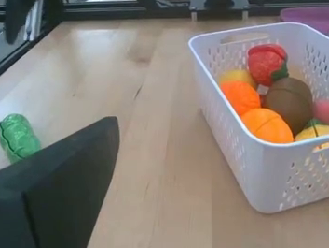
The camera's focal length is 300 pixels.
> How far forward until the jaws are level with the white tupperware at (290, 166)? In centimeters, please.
8.4
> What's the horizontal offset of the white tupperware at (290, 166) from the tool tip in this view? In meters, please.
0.056 to the right
